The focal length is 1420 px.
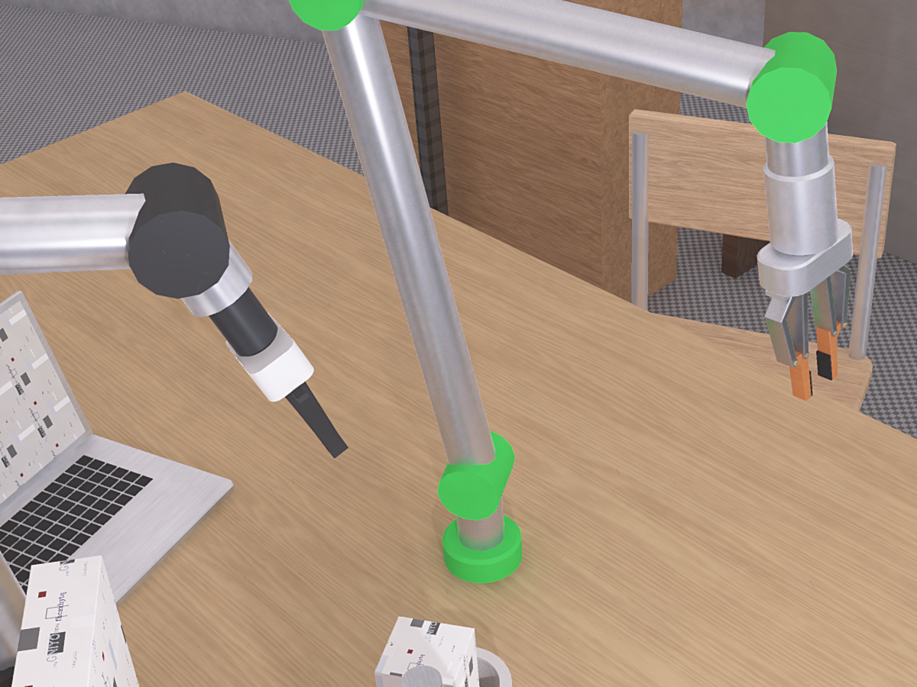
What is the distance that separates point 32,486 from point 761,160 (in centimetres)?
121.6

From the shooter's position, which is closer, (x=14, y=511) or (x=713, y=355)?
(x=14, y=511)

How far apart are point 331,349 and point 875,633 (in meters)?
0.833

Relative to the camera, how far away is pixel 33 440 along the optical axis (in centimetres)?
173.6

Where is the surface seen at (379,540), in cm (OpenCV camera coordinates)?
(-9.1, 22.6, 162.9)

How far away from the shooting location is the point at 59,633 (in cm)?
112.0

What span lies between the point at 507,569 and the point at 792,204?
55.6 cm

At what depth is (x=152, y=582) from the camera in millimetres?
1597

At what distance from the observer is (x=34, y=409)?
5.703ft

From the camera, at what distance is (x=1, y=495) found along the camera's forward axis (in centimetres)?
169.8

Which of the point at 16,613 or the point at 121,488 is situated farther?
the point at 121,488

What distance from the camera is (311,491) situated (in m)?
1.707

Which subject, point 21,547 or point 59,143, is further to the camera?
point 59,143

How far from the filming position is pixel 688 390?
1823 millimetres

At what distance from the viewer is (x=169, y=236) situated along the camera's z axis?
112.7 centimetres

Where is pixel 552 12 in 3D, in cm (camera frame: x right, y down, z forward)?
(7.9, -27.6, 118.2)

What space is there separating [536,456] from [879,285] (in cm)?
189.1
